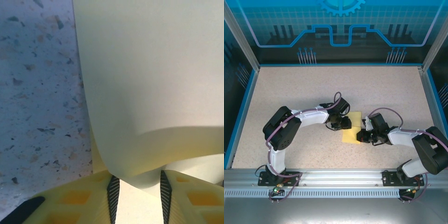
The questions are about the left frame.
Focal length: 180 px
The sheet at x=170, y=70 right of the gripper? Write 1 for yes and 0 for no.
1
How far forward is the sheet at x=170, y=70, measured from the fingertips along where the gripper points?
Around 2.6 centimeters to go.
